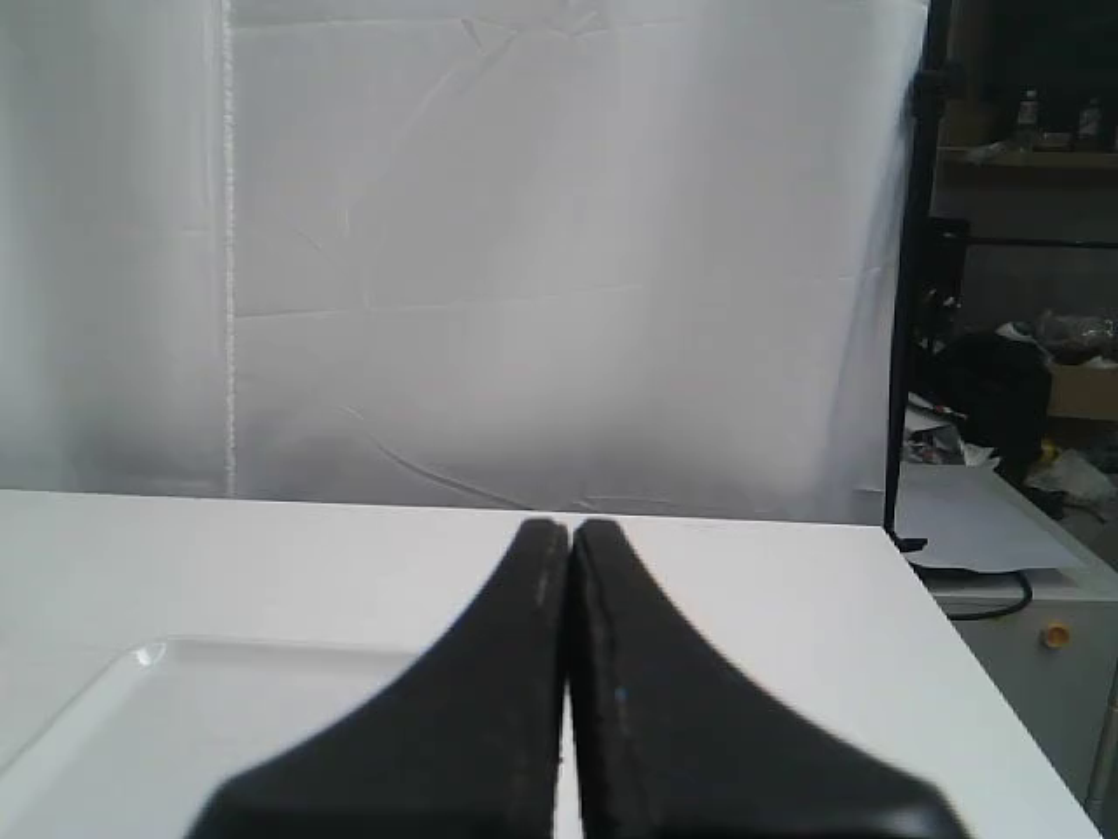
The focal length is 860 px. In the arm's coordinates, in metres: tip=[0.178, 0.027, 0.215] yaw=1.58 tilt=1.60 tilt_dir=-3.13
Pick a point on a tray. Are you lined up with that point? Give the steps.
Tray: at (158, 717)
Where the gripper would land if lowered vertically: below the image
Offset right in the image ~ -0.208 m
Offset up in the image ~ 0.286 m
Image right, in the arm's axes = (cos(yaw), sin(yaw)) = (cos(1.58), sin(1.58)) = (-0.009, 1.000)
Image up, in the arm's axes = (-sin(yaw), cos(yaw)) = (-1.000, -0.009)
Move = offset right * image right + offset up * image up = -0.208 * (-0.009, 1.000) + 0.286 * (-1.000, -0.009) = (-0.284, -0.211) m
Goal = tip + move = (0.178, 0.027) + (-0.284, -0.211) = (-0.106, -0.184) m
Distance to move = sqrt((-0.284)**2 + (-0.211)**2) = 0.354 m
Lined up (within 0.02 m)? 0.354 >= 0.02, so no
